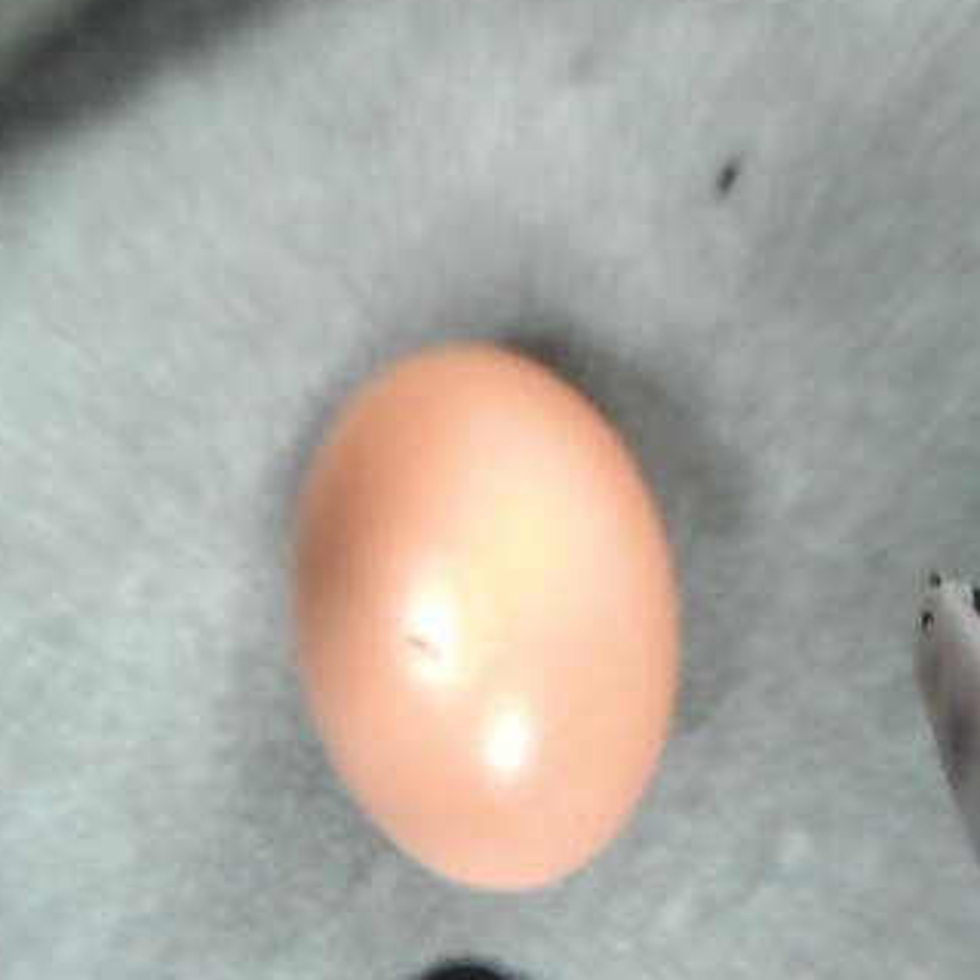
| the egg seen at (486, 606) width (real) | 4.4 centimeters |
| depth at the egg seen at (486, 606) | 14.9 centimeters |
